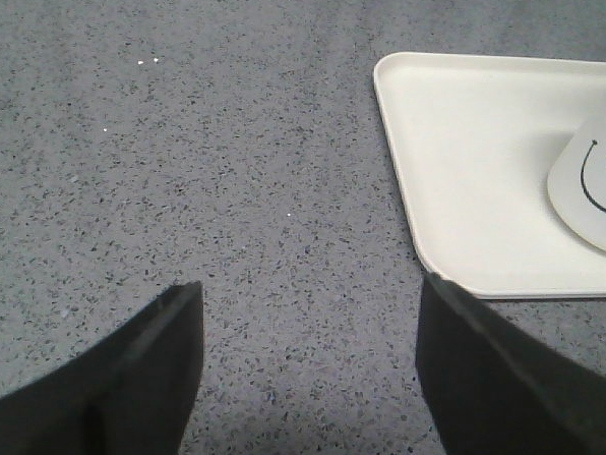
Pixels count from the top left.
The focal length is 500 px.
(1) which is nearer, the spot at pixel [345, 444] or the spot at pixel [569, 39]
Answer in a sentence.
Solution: Of the spot at pixel [345, 444] and the spot at pixel [569, 39], nearest the camera position is the spot at pixel [345, 444].
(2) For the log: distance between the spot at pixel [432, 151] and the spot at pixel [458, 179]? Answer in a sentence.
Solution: The spot at pixel [432, 151] and the spot at pixel [458, 179] are 2.8 centimeters apart.
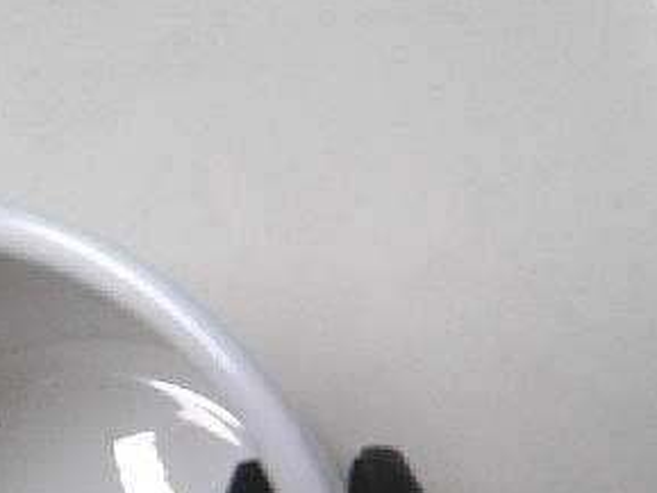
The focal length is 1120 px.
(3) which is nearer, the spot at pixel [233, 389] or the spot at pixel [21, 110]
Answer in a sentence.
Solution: Of the spot at pixel [233, 389] and the spot at pixel [21, 110], nearest the camera position is the spot at pixel [233, 389].
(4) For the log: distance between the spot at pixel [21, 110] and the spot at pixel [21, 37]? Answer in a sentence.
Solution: The spot at pixel [21, 110] and the spot at pixel [21, 37] are 1.6 centimeters apart.
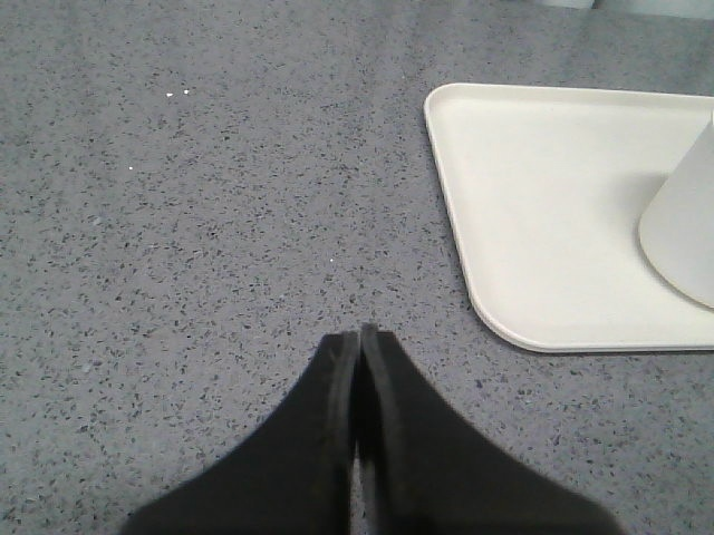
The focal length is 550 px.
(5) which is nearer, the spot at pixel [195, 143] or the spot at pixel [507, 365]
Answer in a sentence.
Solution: Of the spot at pixel [195, 143] and the spot at pixel [507, 365], nearest the camera position is the spot at pixel [507, 365].
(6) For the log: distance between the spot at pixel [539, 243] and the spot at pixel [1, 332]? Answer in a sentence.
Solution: The spot at pixel [539, 243] and the spot at pixel [1, 332] are 28.3 centimeters apart.
